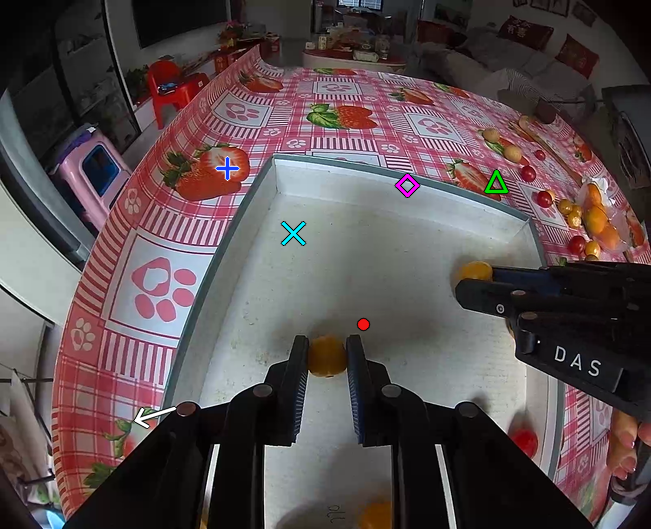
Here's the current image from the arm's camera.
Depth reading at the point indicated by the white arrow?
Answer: 98 mm
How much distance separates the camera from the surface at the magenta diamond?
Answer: 161 mm
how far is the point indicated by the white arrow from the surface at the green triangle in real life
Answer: 384 mm
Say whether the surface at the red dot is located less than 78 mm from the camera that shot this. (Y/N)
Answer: N
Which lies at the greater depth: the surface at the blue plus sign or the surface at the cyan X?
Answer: The surface at the blue plus sign
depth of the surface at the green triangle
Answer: 225 mm
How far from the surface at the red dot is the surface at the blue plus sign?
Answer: 183 mm
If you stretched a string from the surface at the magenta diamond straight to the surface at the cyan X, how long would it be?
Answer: 87 mm
